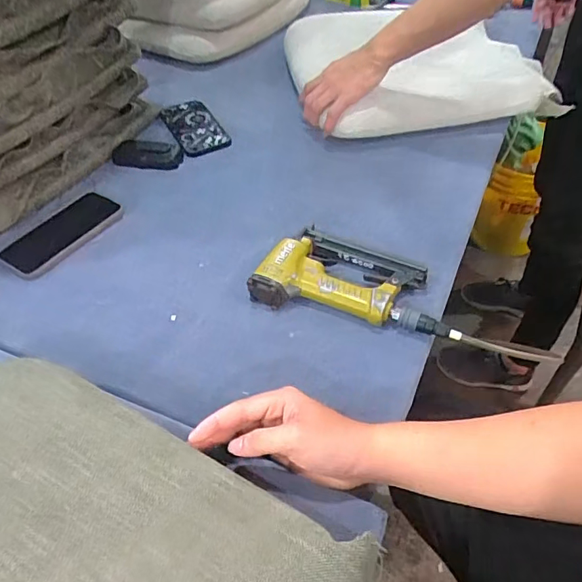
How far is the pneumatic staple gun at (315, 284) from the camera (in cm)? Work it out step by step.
Edge pixels: (252, 272), (397, 322)
Actual size across the line of sight ≈ 19.2 cm
Apparent size = sqrt((397 - 252)^2 + (322 - 272)^2) = 153 px
Focal length ≈ 480 px
Depth = focal length * actual size / apparent size = 480 * 19.2 / 153 = 60.2 cm
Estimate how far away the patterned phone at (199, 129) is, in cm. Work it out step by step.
Edge pixels: (179, 103), (212, 152)
Actual size across the line of sight ≈ 10.6 cm
Apparent size = sqrt((212 - 179)^2 + (152 - 103)^2) = 59 px
Depth = focal length * actual size / apparent size = 480 * 10.6 / 59 = 86.2 cm
